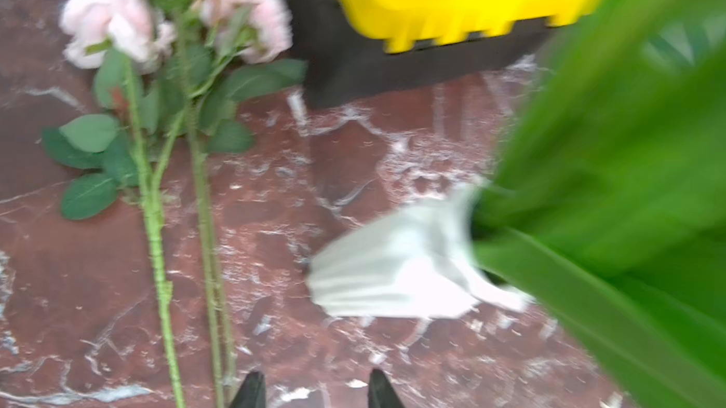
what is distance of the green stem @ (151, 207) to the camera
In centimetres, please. 27
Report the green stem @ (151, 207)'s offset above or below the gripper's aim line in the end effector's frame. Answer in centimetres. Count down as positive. 5
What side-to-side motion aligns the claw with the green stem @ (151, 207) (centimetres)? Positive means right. -13
